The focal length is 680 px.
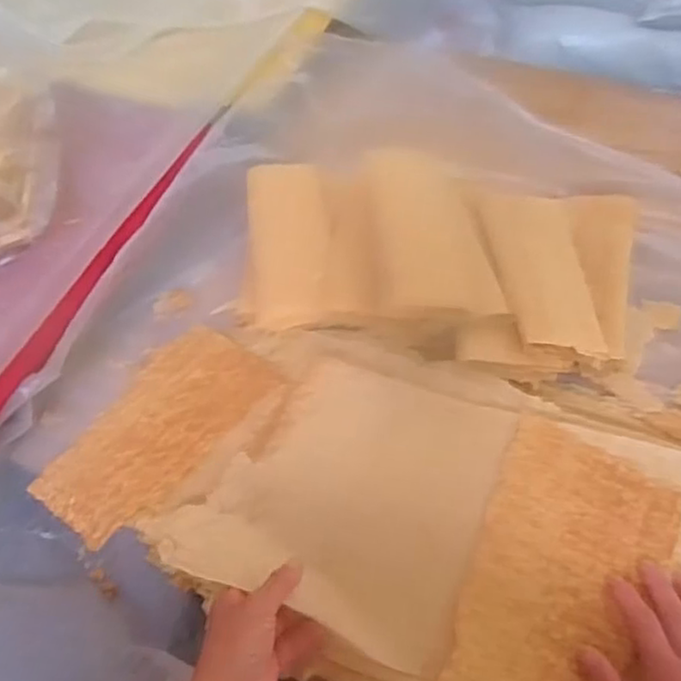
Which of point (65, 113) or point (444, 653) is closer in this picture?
point (444, 653)

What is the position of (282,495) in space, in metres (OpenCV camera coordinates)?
(-0.055, 0.148, 0.647)

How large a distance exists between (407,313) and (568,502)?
255 millimetres

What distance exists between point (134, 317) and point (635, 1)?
1.577 meters

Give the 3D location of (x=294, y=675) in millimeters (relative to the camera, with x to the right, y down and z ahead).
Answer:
(-38, 275, 556)

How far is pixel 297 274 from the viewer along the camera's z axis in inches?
32.73

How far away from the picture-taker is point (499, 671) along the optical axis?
53.0cm

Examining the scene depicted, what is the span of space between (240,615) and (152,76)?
2.535ft

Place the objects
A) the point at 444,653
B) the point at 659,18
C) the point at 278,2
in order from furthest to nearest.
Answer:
the point at 659,18, the point at 278,2, the point at 444,653

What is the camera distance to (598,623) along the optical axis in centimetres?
54.4

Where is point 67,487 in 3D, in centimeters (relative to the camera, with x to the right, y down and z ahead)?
(-28.1, 15.1, 69.8)

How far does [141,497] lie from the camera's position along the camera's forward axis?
2.185 ft

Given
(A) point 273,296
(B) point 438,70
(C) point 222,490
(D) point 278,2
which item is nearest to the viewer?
(C) point 222,490

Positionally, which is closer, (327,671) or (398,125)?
(327,671)

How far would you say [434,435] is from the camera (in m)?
0.651

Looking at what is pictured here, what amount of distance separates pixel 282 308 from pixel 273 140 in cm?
32.9

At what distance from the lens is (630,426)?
27.38 inches

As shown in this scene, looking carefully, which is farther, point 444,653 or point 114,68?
point 114,68

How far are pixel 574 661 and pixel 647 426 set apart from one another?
0.276 metres

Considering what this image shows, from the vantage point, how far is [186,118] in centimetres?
92.4

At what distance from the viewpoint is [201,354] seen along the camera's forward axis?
80.0 cm

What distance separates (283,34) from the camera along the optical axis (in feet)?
3.425

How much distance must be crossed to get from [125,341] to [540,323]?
0.491m
